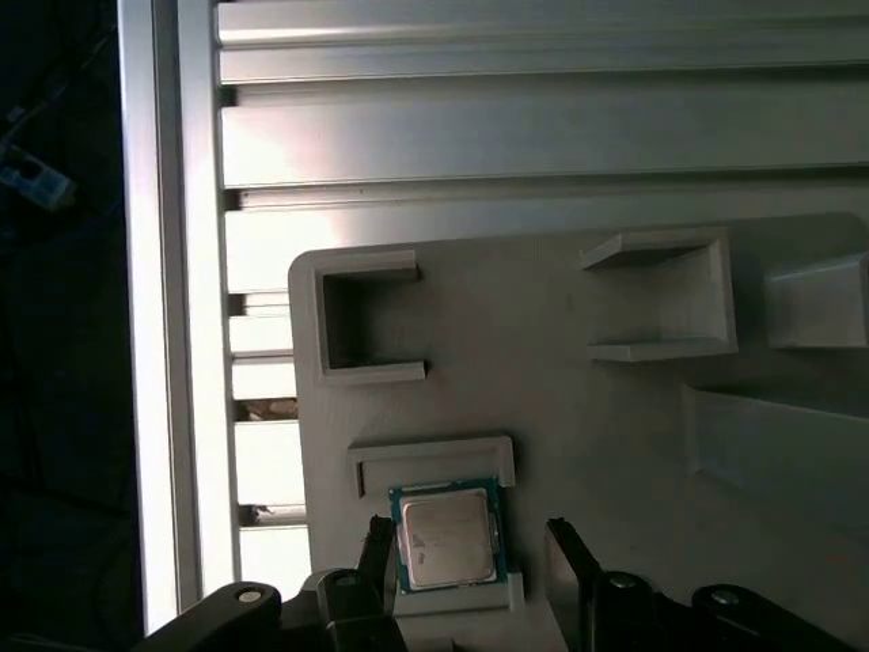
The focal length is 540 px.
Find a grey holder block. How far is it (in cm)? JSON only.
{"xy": [816, 302], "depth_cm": 17.7}
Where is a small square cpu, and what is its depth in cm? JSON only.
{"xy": [451, 542], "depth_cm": 18.3}
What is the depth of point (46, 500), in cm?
101.5
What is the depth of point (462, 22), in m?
0.20
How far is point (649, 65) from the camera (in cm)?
20.6
